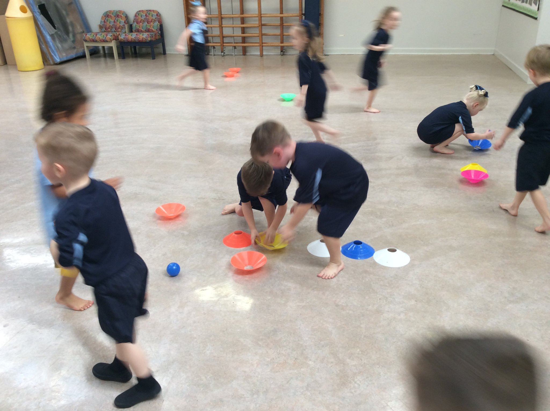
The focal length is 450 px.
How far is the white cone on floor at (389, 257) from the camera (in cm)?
279.1
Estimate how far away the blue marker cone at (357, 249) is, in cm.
285.7
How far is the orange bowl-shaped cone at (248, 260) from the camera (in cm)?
274.4
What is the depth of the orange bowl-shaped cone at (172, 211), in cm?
334.8
